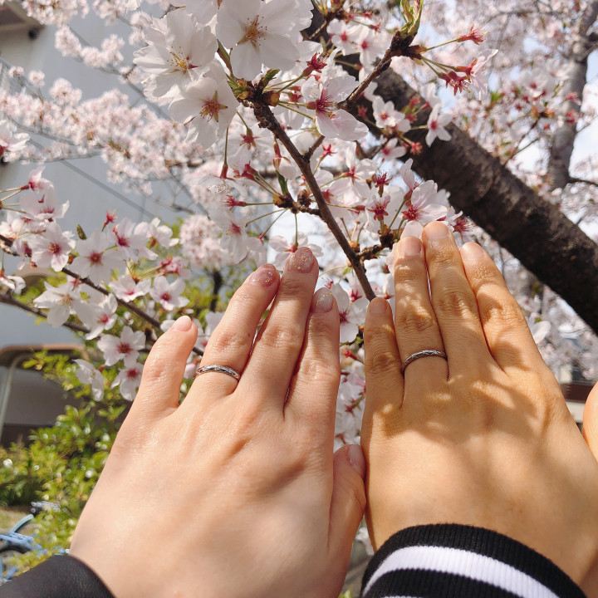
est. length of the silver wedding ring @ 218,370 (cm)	2
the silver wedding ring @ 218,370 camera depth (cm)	26
